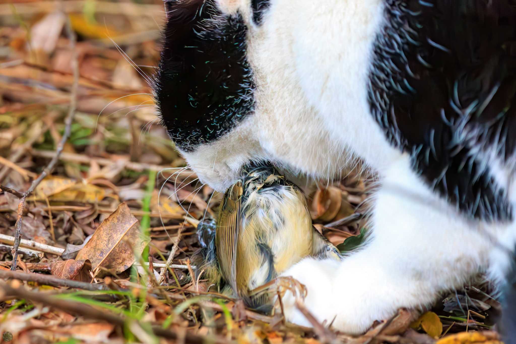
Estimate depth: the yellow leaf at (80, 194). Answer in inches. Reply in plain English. The depth is 21.0in.
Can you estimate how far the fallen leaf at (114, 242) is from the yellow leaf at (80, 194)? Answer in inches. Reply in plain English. ~3.9in
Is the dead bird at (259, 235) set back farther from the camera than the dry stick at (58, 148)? no
